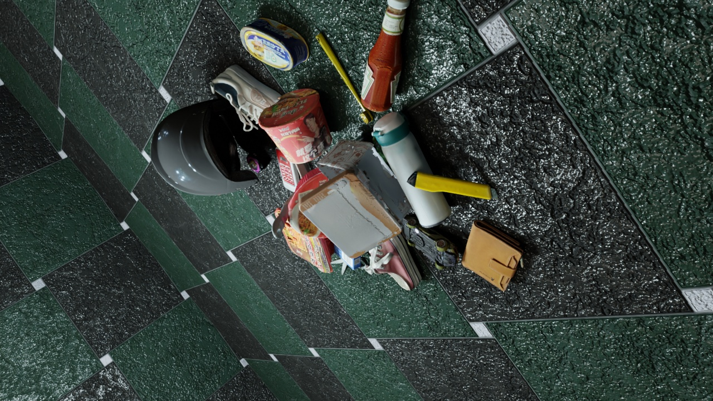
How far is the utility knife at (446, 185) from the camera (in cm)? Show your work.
Edge pixels: (408, 178), (497, 195)
Physical span parallel to the image plane ≈ 16.2 cm
Span in the image = √((497 − 408)² + (195 − 178)²) = 91 px
Focal length ≈ 510 px
Depth = focal length × physical span / span in the image = 510 × 16.2 / 91 = 90.8 cm
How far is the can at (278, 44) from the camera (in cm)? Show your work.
Edge pixels: (242, 28), (306, 60)
Physical span parallel to the image plane ≈ 14.3 cm
Span in the image = √((306 − 242)² + (60 − 28)²) = 72 px
Depth = focal length × physical span / span in the image = 510 × 14.3 / 72 = 101.3 cm
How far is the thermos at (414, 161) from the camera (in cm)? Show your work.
Edge pixels: (382, 116), (439, 223)
Physical span parallel to the image plane ≈ 22.6 cm
Span in the image = √((439 − 382)² + (223 − 116)²) = 121 px
Depth = focal length × physical span / span in the image = 510 × 22.6 / 121 = 95.3 cm
